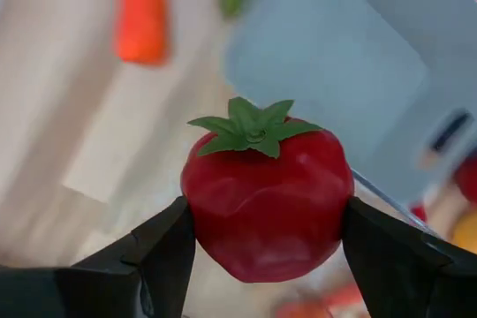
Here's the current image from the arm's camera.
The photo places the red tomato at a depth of 9 centimetres.
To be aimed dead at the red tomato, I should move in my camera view up.
